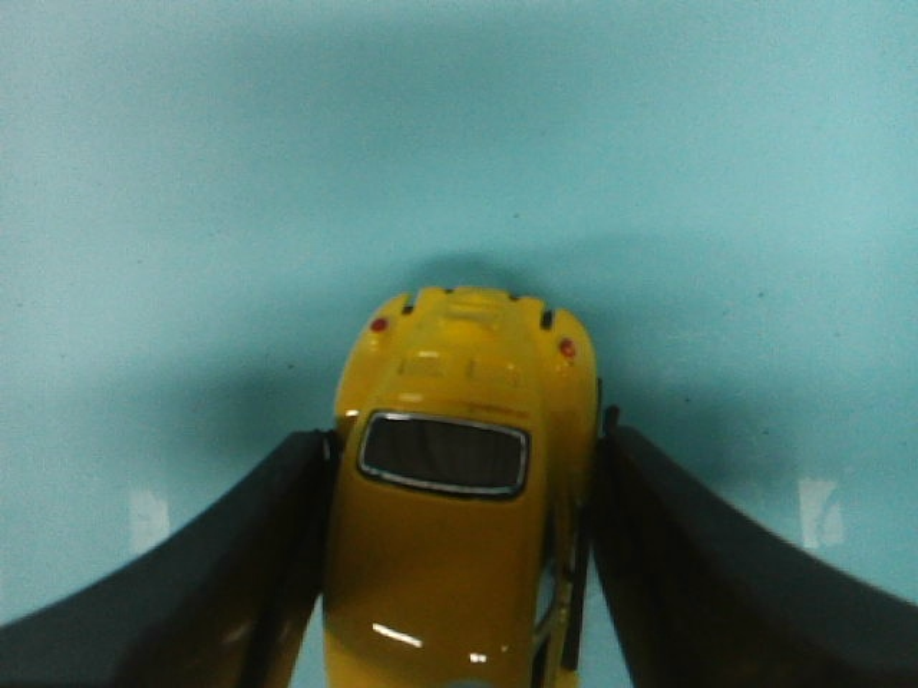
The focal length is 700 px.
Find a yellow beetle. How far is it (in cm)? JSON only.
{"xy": [466, 404], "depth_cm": 10.9}
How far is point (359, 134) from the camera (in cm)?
16.6
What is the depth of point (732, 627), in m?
0.072
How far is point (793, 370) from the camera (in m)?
0.159
